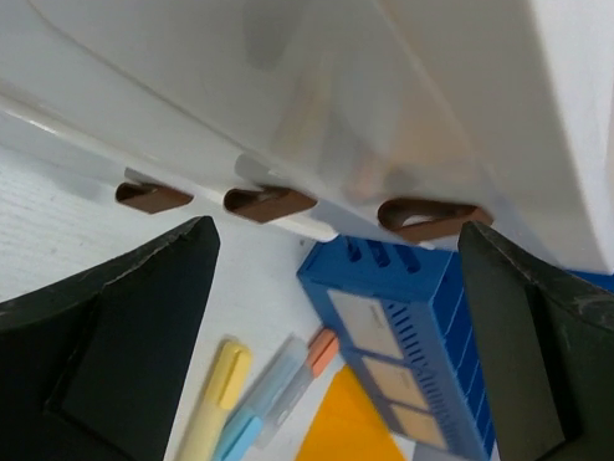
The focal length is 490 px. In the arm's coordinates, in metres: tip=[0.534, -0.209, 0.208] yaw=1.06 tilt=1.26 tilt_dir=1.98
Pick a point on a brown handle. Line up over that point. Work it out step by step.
Brown handle: at (267, 204)
Going straight down, the gripper lands at: (18, 204)
Error right in the picture ≈ 0.034 m
Error up in the picture ≈ 0.003 m
Picture right, in the arm's axes = (cos(yaw), sin(yaw)) = (cos(1.06), sin(1.06)) = (0.489, 0.872)
Picture up, in the arm's axes = (-sin(yaw), cos(yaw)) = (-0.872, 0.489)
Move = error right × picture right + error up × picture up = 0.034 × (0.489, 0.872) + 0.003 × (-0.872, 0.489) = (0.014, 0.031) m
Target = tip + move = (0.534, -0.209) + (0.014, 0.031) = (0.548, -0.178) m
Length of the move = √(0.014² + 0.031²) = 0.034 m
Lined up to begin with (within 0.02 m)? 0.034 ≥ 0.02, so no
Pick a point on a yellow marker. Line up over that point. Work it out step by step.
Yellow marker: at (234, 357)
Going straight down, the gripper lands at: (18, 204)
Error right in the picture ≈ 0.136 m
Error up in the picture ≈ -0.121 m
Picture right, in the arm's axes = (cos(yaw), sin(yaw)) = (cos(1.06), sin(1.06)) = (0.489, 0.872)
Picture up, in the arm's axes = (-sin(yaw), cos(yaw)) = (-0.872, 0.489)
Move = error right × picture right + error up × picture up = 0.136 × (0.489, 0.872) + (-0.121) × (-0.872, 0.489) = (0.172, 0.059) m
Target = tip + move = (0.534, -0.209) + (0.172, 0.059) = (0.706, -0.150) m
Length of the move = √(0.172² + 0.059²) = 0.182 m
Lined up to begin with (within 0.02 m)? 0.182 ≥ 0.02, so no
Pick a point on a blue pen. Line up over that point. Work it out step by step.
Blue pen: at (245, 424)
Going straight down, the gripper lands at: (18, 204)
Error right in the picture ≈ 0.148 m
Error up in the picture ≈ -0.176 m
Picture right, in the arm's axes = (cos(yaw), sin(yaw)) = (cos(1.06), sin(1.06)) = (0.489, 0.872)
Picture up, in the arm's axes = (-sin(yaw), cos(yaw)) = (-0.872, 0.489)
Move = error right × picture right + error up × picture up = 0.148 × (0.489, 0.872) + (-0.176) × (-0.872, 0.489) = (0.226, 0.043) m
Target = tip + move = (0.534, -0.209) + (0.226, 0.043) = (0.760, -0.166) m
Length of the move = √(0.226² + 0.043²) = 0.230 m
Lined up to begin with (within 0.02 m)? 0.230 ≥ 0.02, so no
